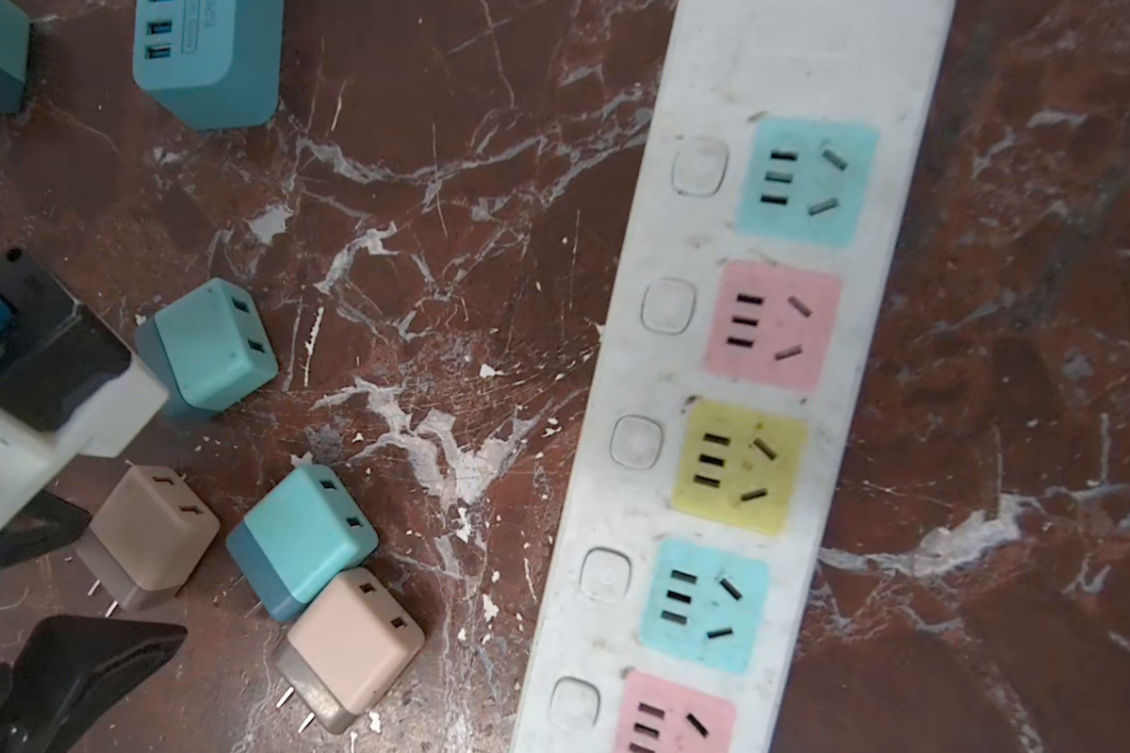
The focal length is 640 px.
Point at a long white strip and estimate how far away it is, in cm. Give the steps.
Position in the image: (724, 483)
Opposite edges: (582, 428), (833, 489)
Apparent size = sqrt((833 - 582)^2 + (489 - 428)^2) = 258 px
Real size ≈ 7.8 cm
Distance = focal length * real size / apparent size = 640 * 7.8 / 258 = 19.3 cm
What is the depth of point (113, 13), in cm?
30.8
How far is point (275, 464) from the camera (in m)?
0.280
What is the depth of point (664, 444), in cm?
20.5
